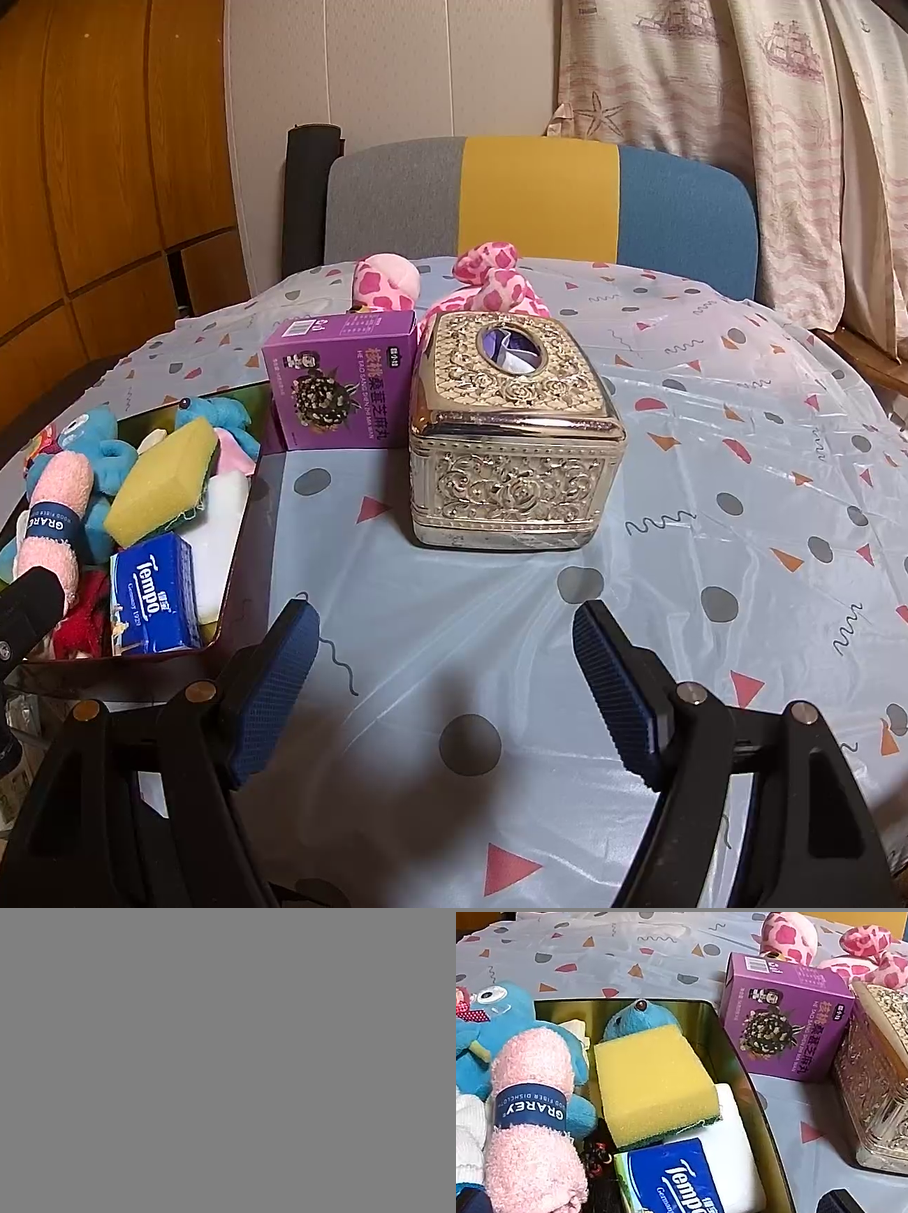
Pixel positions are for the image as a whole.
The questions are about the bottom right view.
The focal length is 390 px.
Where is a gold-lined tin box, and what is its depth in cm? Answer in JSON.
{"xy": [766, 1142], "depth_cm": 23.8}
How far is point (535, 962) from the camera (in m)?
0.579
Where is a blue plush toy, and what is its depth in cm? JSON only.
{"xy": [481, 1040], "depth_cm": 27.3}
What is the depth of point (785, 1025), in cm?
34.1
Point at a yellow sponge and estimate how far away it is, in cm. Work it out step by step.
Location: (651, 1078)
Opposite edges: (601, 1101), (703, 1066)
Apparent size = √((703 − 601)² + (1101 − 1066)²) = 108 px
Physical size ≈ 6.9 cm
Depth = focal length × physical size ÷ apparent size = 390 × 6.9 ÷ 108 = 24.9 cm
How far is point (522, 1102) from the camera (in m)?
0.196
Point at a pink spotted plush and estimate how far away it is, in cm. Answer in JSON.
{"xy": [853, 951], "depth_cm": 42.7}
